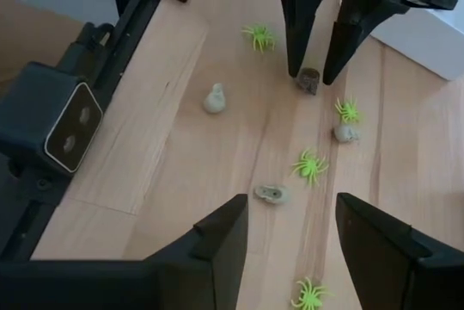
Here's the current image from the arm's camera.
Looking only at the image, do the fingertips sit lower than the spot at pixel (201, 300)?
no

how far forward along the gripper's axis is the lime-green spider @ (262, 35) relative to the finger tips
18.4 cm

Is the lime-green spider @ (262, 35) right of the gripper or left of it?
left

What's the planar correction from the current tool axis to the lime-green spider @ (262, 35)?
left by 1.2 cm; up by 6.9 cm

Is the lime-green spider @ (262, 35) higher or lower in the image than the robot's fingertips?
higher

